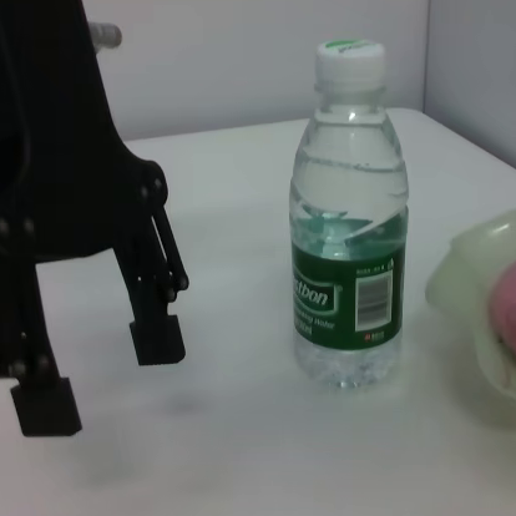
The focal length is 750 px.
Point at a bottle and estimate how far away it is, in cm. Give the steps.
Position in the image: (350, 171)
Opposite edges: (348, 41), (348, 386)
Apparent size = 386 - 41 = 345 px
Actual size ≈ 17.6 cm
Distance = focal length · actual size / apparent size = 750 · 17.6 / 345 = 38.3 cm
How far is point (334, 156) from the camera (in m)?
0.351
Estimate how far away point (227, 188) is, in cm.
64.3
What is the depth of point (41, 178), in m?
0.258
